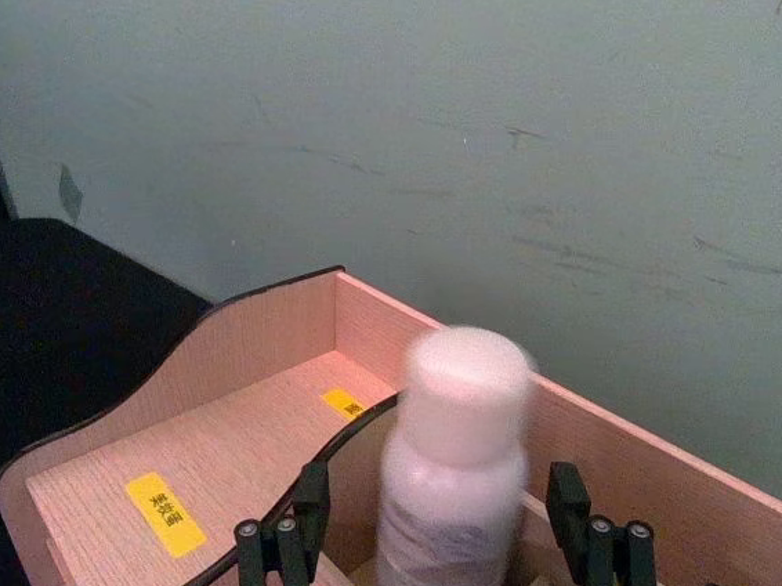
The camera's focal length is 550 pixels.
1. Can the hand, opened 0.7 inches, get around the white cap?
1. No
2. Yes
1. No
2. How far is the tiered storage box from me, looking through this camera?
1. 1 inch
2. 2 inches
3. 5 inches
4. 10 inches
4. 10 inches
